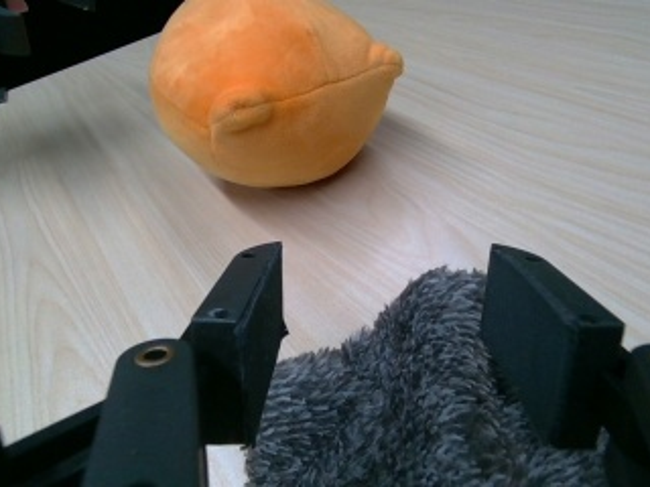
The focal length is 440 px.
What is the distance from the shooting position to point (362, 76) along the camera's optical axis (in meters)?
0.221

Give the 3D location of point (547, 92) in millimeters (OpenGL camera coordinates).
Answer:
(158, 108, -306)

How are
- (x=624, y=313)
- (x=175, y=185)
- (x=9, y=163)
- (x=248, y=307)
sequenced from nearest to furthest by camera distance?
(x=248, y=307) → (x=624, y=313) → (x=175, y=185) → (x=9, y=163)

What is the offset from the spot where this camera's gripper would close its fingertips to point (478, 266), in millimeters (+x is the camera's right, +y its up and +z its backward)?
(59, -5, -94)

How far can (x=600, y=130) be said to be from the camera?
26.3 centimetres

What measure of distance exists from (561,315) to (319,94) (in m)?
0.174

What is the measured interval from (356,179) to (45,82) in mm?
447

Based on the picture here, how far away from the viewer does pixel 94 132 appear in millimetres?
390

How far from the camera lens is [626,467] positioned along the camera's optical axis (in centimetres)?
5.7

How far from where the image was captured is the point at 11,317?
240mm

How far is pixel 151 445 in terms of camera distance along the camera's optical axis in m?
0.049

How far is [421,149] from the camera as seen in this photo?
0.283 metres

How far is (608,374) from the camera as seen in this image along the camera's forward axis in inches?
2.51

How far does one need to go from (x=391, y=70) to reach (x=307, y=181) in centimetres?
7.6

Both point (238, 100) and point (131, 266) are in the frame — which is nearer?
point (238, 100)

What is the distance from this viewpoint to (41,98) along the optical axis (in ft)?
1.573

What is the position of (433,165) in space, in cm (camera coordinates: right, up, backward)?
(6.7, 4.8, -26.8)

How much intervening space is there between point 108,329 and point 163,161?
6.05 inches

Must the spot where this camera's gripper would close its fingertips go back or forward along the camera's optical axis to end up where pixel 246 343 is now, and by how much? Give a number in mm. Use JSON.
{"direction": "back", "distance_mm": 42}

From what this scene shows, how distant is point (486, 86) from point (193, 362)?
12.96 inches

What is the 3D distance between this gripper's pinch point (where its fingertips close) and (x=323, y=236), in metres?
0.130

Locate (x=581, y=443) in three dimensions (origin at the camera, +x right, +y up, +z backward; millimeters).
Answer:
(39, -31, -66)

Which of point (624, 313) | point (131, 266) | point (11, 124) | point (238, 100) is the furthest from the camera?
point (11, 124)

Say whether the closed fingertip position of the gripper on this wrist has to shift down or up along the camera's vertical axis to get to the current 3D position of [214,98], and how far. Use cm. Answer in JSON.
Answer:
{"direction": "up", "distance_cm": 7.5}

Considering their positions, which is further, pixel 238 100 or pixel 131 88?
pixel 131 88

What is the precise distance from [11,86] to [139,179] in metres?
0.375

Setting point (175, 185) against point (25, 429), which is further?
point (175, 185)
